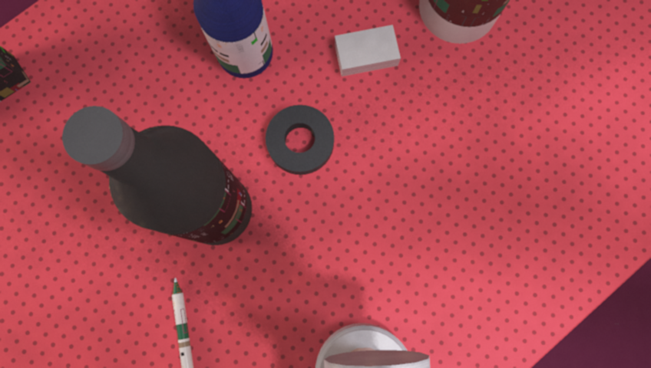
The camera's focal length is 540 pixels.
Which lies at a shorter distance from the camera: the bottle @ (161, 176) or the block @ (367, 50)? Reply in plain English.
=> The closer one is the bottle.
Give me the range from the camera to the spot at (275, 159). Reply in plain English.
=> It's about 21.7 in away.
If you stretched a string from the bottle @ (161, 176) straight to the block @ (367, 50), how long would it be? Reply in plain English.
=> It's about 12.3 in.
